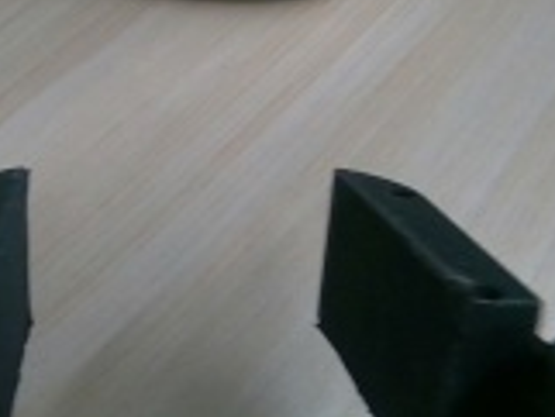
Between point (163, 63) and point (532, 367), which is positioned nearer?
point (532, 367)

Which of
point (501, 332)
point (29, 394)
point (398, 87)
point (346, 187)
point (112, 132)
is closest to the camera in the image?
point (501, 332)

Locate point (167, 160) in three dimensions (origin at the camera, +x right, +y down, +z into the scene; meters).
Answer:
(-0.022, -0.010, 0.147)

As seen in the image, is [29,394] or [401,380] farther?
[29,394]

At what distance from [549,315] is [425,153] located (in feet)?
0.13

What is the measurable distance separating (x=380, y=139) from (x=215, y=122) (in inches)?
1.35

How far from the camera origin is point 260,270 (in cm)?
13.9

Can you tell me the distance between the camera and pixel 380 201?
9.1 cm

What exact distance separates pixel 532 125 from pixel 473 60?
0.02 m

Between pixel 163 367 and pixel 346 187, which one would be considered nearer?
pixel 346 187

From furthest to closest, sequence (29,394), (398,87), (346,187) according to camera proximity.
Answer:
1. (398,87)
2. (29,394)
3. (346,187)

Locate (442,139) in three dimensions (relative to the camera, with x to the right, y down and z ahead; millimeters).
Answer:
(33, -15, 166)

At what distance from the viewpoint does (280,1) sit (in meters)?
0.18

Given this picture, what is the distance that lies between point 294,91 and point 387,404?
0.09 m

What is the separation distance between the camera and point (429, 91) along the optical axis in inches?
6.80

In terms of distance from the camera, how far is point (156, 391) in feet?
0.40

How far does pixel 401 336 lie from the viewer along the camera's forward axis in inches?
3.34

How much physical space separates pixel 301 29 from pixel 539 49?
0.06 meters

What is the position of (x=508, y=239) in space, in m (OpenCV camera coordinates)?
(0.043, 0.006, 0.155)

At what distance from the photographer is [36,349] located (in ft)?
0.40

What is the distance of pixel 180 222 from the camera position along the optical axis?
0.14m

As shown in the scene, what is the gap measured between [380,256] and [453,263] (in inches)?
0.43

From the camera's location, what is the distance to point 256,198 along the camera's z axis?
147 millimetres
